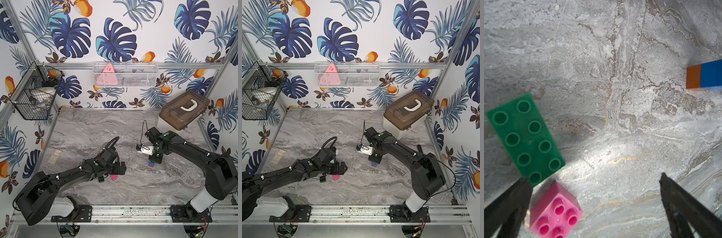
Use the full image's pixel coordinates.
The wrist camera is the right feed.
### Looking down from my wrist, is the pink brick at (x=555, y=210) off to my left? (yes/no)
Yes

